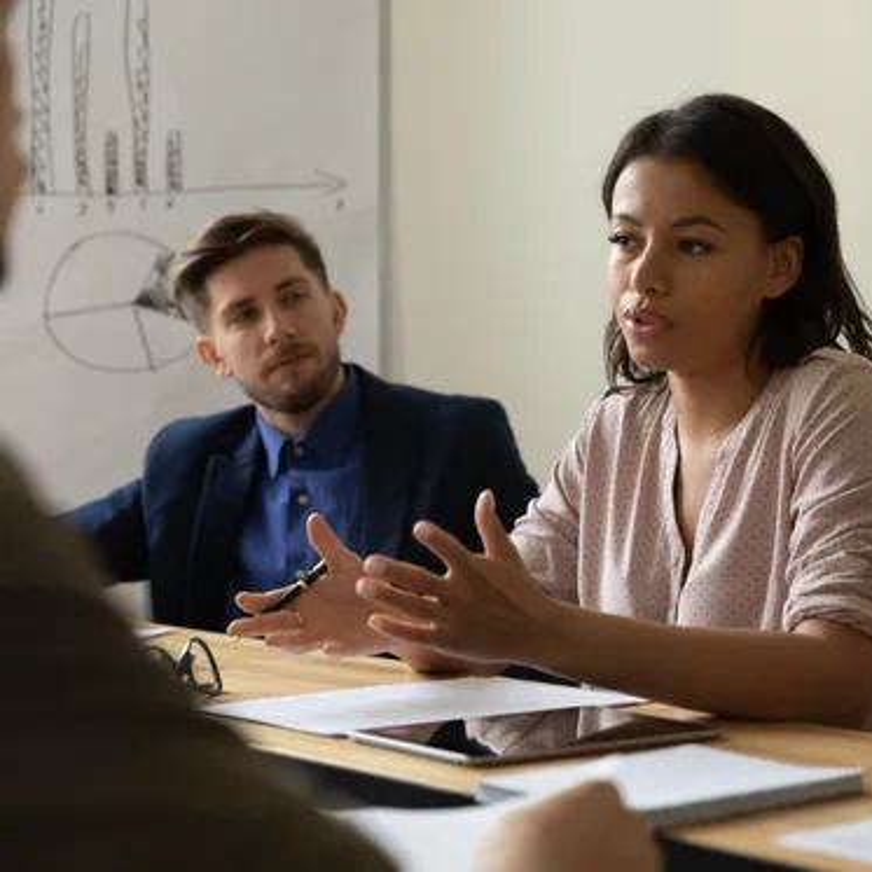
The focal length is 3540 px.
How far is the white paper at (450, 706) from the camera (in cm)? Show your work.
Opposite edges: (206, 709), (640, 700)
Actual size ≈ 31.1 cm
Apparent size = √((640 - 206)² + (709 - 700)²) = 434 px
Depth = focal length · actual size / apparent size = 3540 · 31.1 / 434 = 253.7 cm
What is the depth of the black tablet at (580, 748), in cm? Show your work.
Opposite edges: (393, 750), (717, 729)
Actual size ≈ 22.0 cm
Apparent size = √((717 - 393)² + (750 - 729)²) = 325 px
Depth = focal length · actual size / apparent size = 3540 · 22.0 / 325 = 239.6 cm
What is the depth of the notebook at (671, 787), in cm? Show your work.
Opposite edges: (479, 797), (863, 773)
Actual size ≈ 24.3 cm
Apparent size = √((863 - 479)² + (797 - 773)²) = 385 px
Depth = focal length · actual size / apparent size = 3540 · 24.3 / 385 = 223.4 cm
